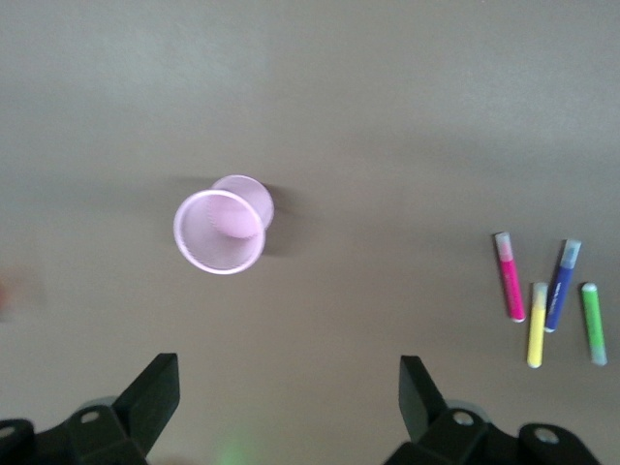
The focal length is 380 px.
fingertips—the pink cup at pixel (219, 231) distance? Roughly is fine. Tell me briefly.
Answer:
Measured from the fingertips, the pink cup at pixel (219, 231) is 13 inches away.
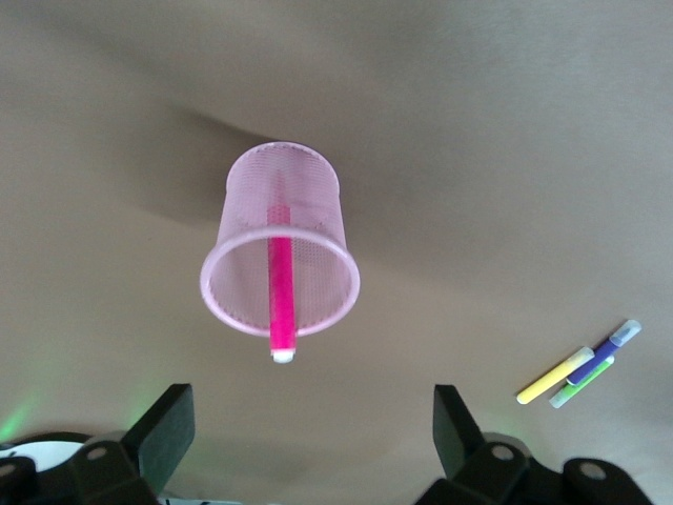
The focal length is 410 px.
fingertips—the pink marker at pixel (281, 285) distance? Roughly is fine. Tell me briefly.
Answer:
Measured from the fingertips, the pink marker at pixel (281, 285) is 3 inches away.
